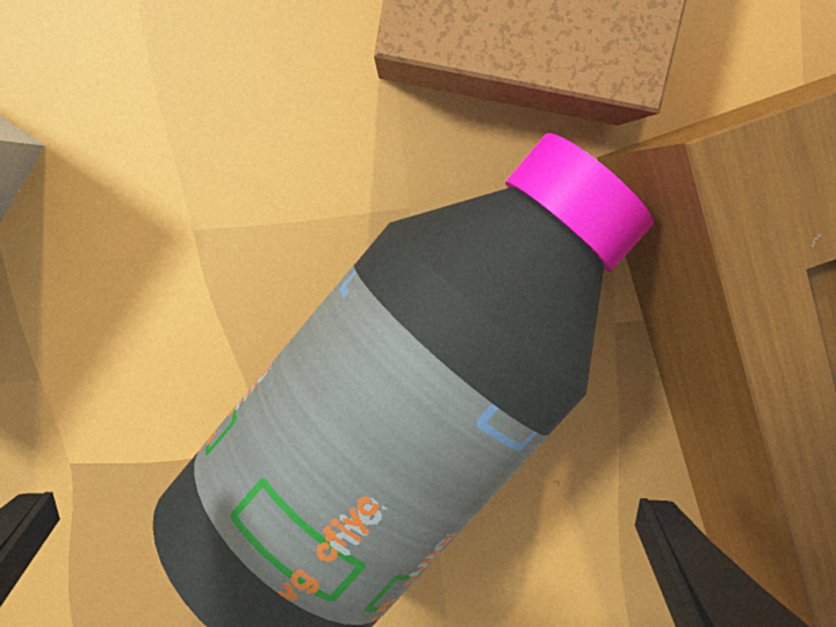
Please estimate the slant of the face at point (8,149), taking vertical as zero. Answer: Roughly 0 degrees
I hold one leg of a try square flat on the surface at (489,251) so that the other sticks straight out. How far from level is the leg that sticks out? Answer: Roughly 46 degrees
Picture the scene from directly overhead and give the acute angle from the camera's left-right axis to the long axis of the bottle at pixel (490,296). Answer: Roughly 50 degrees
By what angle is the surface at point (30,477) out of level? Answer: Roughly 0 degrees
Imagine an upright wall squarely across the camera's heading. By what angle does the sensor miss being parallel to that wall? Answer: Roughly 79 degrees
